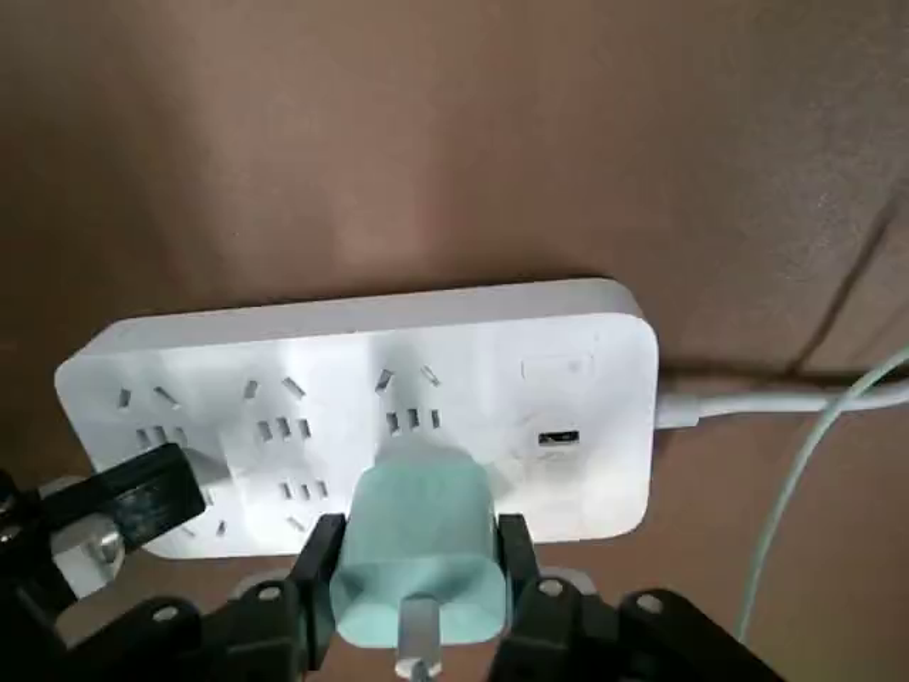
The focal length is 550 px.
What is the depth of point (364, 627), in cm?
13.0
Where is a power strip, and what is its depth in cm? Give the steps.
Location: (281, 398)
Endpoints: (85, 447), (654, 403)
Apparent size = sqrt((654 - 85)**2 + (447 - 403)**2) = 571 px
Physical size ~ 18.1 cm
Depth = focal length * physical size / apparent size = 550 * 18.1 / 571 = 17.4 cm
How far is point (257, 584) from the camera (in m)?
0.108
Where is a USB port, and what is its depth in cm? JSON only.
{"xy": [554, 436], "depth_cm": 17.0}
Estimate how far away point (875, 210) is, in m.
0.166
